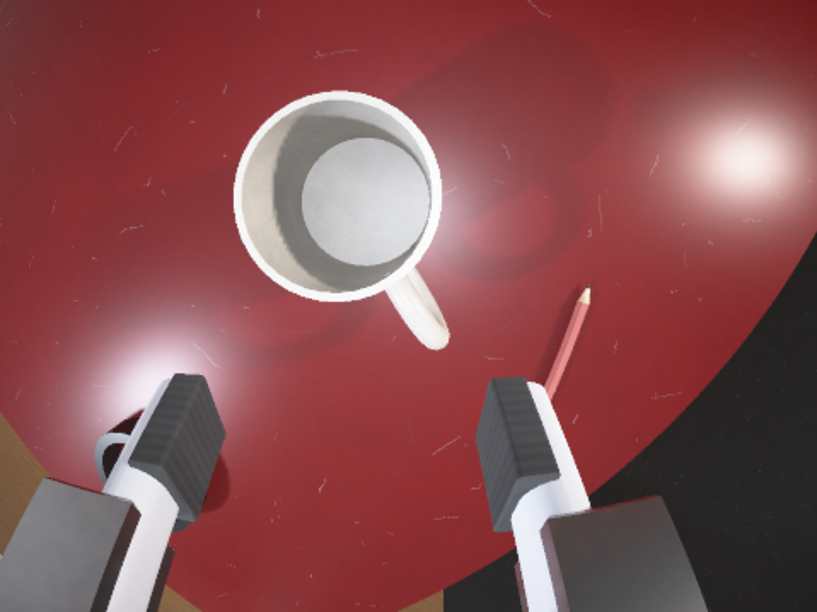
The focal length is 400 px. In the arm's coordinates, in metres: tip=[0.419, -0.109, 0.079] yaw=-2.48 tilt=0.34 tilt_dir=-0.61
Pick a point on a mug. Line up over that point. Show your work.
Mug: at (343, 205)
Going straight down, the gripper lands at: (392, 294)
Offset right in the image ≈ -0.025 m
Offset up in the image ≈ 0.046 m
Image right, in the arm's axes = (cos(yaw), sin(yaw)) = (cos(-2.48), sin(-2.48)) = (-0.789, -0.614)
Image up, in the arm's axes = (-sin(yaw), cos(yaw)) = (0.614, -0.789)
Move = offset right · image right + offset up · image up = -0.025 · (-0.789, -0.614) + 0.046 · (0.614, -0.789) = (0.048, -0.021) m
New position = tip + move = (0.419, -0.109) + (0.048, -0.021) = (0.467, -0.130) m
Distance to move = √(0.048² + (-0.021)²) = 0.052 m
Lined up to begin with (within 0.02 m)? 0.052 ≥ 0.02, so no
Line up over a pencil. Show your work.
Pencil: at (568, 343)
Going straight down, the gripper lands at: (392, 294)
Offset right in the image ≈ 0.096 m
Offset up in the image ≈ -0.023 m
Image right, in the arm's axes = (cos(yaw), sin(yaw)) = (cos(-2.48), sin(-2.48)) = (-0.789, -0.614)
Image up, in the arm's axes = (-sin(yaw), cos(yaw)) = (0.614, -0.789)
Move = offset right · image right + offset up · image up = 0.096 · (-0.789, -0.614) + (-0.023) · (0.614, -0.789) = (-0.090, -0.041) m
New position = tip + move = (0.419, -0.109) + (-0.090, -0.041) = (0.329, -0.150) m
Distance to move = √((-0.090)² + (-0.041)²) = 0.099 m
Lined up to begin with (within 0.02 m)? 0.099 ≥ 0.02, so no
